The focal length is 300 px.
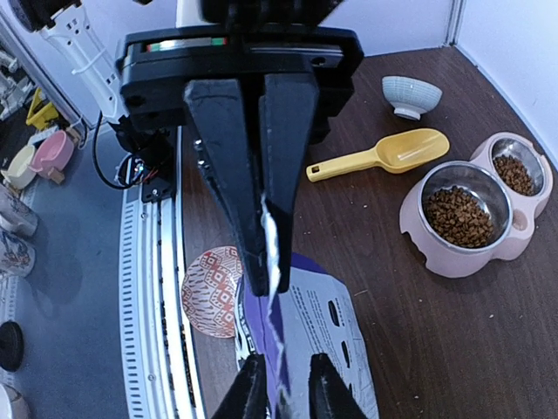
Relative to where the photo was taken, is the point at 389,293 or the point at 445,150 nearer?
the point at 389,293

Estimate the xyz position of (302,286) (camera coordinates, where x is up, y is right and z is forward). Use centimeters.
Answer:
(-4.6, 1.1, 16.8)

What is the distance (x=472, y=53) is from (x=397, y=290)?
25.05 inches

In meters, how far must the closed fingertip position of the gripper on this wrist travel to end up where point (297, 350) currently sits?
0.04

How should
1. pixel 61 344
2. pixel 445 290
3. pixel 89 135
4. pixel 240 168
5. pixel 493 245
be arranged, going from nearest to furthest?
pixel 240 168 → pixel 493 245 → pixel 445 290 → pixel 61 344 → pixel 89 135

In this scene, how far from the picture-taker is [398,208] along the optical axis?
0.42 m

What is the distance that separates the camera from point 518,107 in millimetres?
484

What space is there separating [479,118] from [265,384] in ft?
2.01

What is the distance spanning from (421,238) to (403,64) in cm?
44.2

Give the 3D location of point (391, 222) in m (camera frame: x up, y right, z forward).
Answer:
(-0.021, 0.159, 0.415)

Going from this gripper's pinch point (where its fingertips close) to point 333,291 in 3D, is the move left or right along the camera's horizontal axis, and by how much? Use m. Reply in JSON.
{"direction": "right", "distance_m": 0.032}

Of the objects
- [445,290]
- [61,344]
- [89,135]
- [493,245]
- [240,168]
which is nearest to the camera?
[240,168]

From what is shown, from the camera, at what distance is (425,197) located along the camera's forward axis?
1.268ft

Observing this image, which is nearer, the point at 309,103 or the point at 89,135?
the point at 309,103

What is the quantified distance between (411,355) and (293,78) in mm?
363

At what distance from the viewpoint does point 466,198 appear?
375 mm

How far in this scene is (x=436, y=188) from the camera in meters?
0.39

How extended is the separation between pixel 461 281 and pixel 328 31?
1.255 feet

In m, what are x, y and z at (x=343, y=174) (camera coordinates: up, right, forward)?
(0.053, 0.097, 0.466)

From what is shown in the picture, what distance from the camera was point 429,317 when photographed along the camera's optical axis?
1.121 ft

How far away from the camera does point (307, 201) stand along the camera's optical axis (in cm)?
45.3

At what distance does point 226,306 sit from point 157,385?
163 mm

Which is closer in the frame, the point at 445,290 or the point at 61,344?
the point at 445,290

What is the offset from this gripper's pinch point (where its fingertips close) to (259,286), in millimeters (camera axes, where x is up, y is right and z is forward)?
(26, -10, 13)

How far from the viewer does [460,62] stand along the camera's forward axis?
0.57 meters

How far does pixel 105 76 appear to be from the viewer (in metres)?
0.34

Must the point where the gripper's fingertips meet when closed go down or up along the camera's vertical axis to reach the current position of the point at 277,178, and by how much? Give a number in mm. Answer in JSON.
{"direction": "up", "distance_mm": 64}
